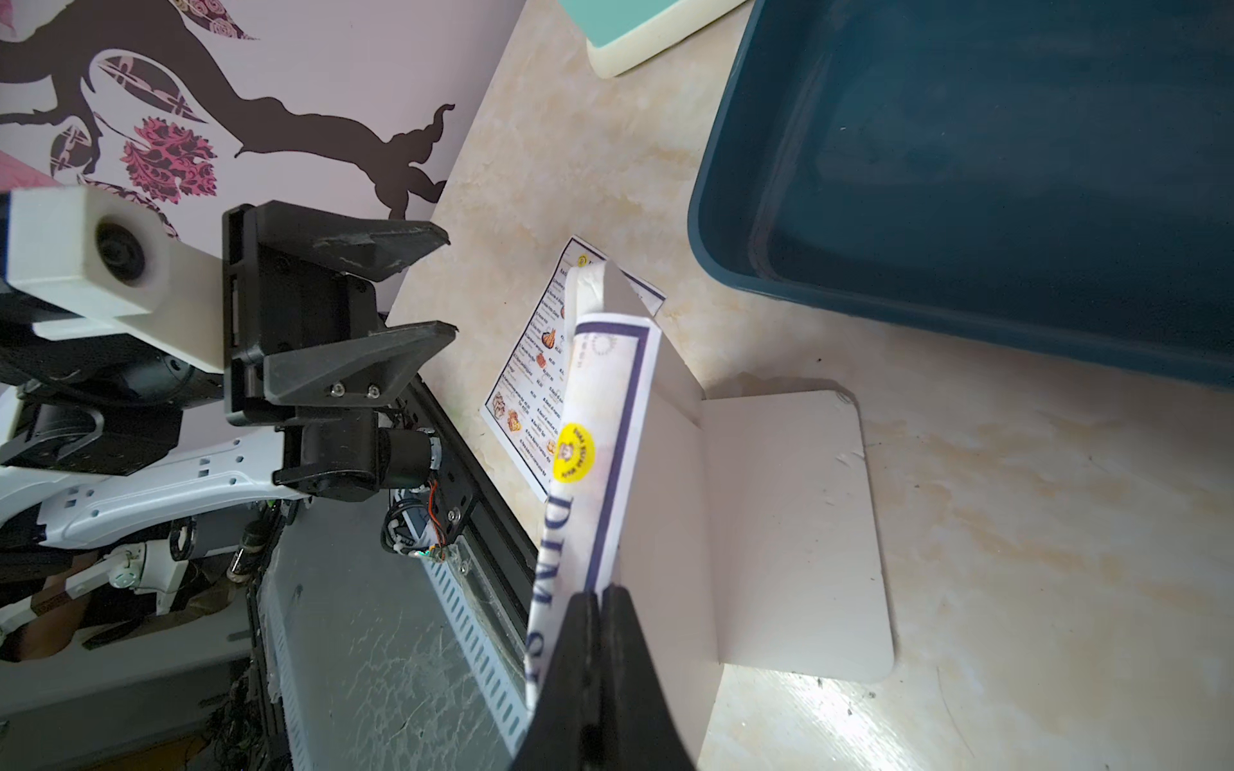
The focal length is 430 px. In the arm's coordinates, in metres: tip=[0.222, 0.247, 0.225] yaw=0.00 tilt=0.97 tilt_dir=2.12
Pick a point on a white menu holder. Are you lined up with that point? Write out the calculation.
White menu holder: pixel (773, 611)
Spot straight below the gripper: (604, 616)
Error right in the image ≈ -0.032 m (measured in the arm's xy plane; from this camera angle, the point appears right of the landing spot)
Error up in the image ≈ -0.030 m
Image right, in the arm's axes = (cos(yaw), sin(yaw)) = (cos(0.00), sin(0.00)) = (1.000, 0.000)
Image up, in the arm's axes = (-sin(yaw), cos(yaw)) = (0.000, 1.000)
Move = error right × image right + error up × image up = -0.032 × (1.000, 0.000) + (-0.030) × (0.000, 1.000) = (-0.032, -0.030) m
Goal = tip + move = (0.222, 0.247) + (-0.032, -0.030) = (0.190, 0.217) m
Distance to move = √((-0.032)² + (-0.030)²) = 0.044 m
Lined up (within 0.02 m)? 0.044 ≥ 0.02, so no
